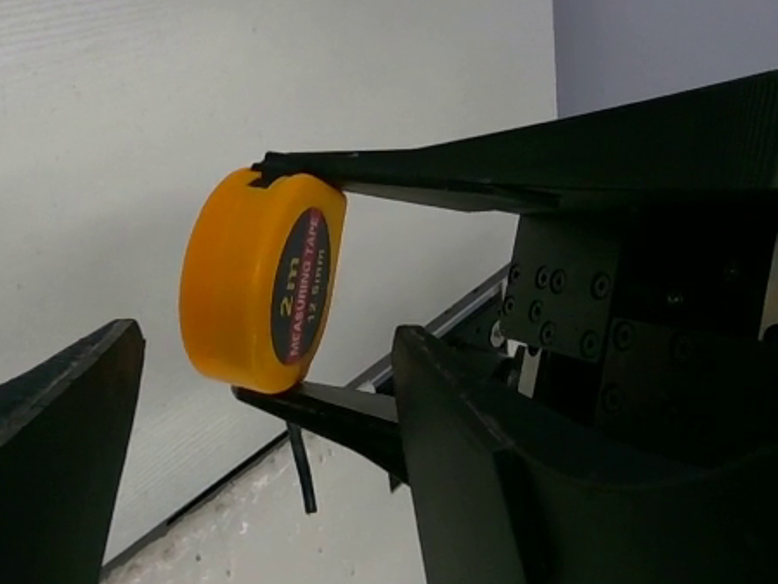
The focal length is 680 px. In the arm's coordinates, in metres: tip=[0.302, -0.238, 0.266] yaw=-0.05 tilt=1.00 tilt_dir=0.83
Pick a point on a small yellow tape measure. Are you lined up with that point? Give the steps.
Small yellow tape measure: pixel (262, 246)
Spot straight below the gripper: (260, 332)
Gap right in the image ≈ 0.001 m
Gap up in the image ≈ 0.019 m
Image right, in the arm's axes = (cos(yaw), sin(yaw)) = (cos(-0.05), sin(-0.05)) = (0.999, -0.050)
Image up, in the arm's axes = (-sin(yaw), cos(yaw)) = (0.050, 0.999)
Move = gap right × image right + gap up × image up = 0.001 × (0.999, -0.050) + 0.019 × (0.050, 0.999) = (0.002, 0.019) m
New position = tip + move = (0.302, -0.238) + (0.002, 0.019) = (0.304, -0.219) m
Distance to move = √(0.002² + 0.019²) = 0.019 m
Lined up (within 0.02 m)? 0.019 < 0.02, so yes
